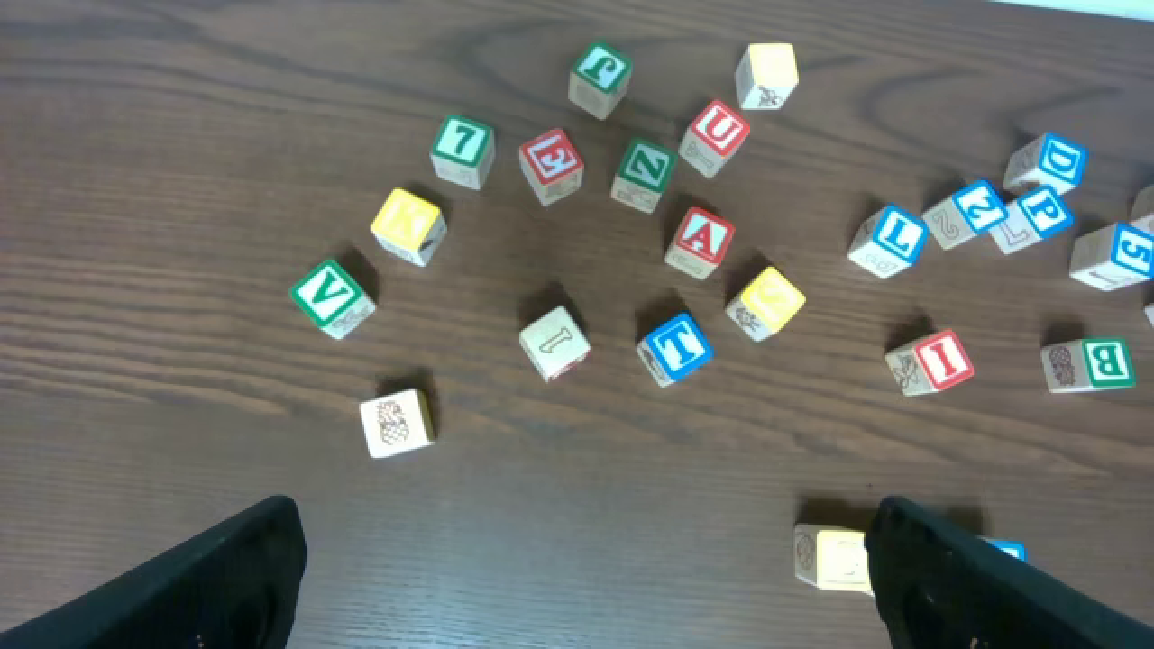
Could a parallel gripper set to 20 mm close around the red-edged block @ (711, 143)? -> no
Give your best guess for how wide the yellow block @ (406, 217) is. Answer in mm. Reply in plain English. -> Approximately 29 mm.
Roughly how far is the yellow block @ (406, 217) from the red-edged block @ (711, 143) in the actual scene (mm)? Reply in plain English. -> roughly 191 mm
